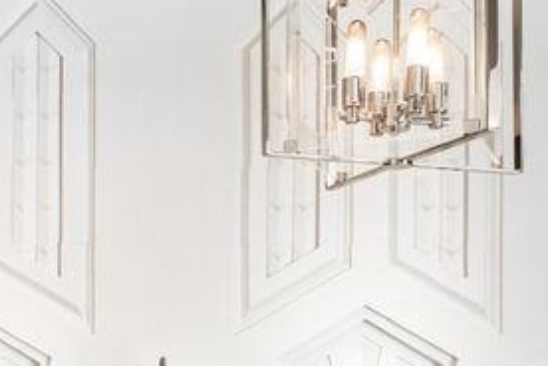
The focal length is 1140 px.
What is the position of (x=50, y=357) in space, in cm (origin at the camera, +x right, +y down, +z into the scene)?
(-71, 55, 360)

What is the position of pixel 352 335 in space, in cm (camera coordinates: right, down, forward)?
(25, 49, 369)

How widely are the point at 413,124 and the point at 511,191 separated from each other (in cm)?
192

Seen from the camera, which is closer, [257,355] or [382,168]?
[382,168]

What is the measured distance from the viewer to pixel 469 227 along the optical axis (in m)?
3.73

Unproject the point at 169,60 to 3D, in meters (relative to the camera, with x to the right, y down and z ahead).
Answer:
(-0.34, -0.40, 3.71)

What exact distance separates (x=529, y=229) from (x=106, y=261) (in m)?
1.36

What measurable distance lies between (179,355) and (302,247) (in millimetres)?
524

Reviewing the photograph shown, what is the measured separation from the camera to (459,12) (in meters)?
1.88

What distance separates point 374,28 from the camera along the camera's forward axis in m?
2.08

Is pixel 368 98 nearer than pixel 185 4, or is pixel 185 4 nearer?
pixel 368 98

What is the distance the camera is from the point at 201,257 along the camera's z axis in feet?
12.0

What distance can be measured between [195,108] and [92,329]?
784 mm

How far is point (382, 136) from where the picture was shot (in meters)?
2.06

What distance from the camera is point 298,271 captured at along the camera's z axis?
3.68m

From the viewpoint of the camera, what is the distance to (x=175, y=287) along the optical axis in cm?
365

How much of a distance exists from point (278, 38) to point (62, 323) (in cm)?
115

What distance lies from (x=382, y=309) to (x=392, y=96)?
190cm

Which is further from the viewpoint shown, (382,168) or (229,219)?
(229,219)

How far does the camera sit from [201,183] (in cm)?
369

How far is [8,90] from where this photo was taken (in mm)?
3674
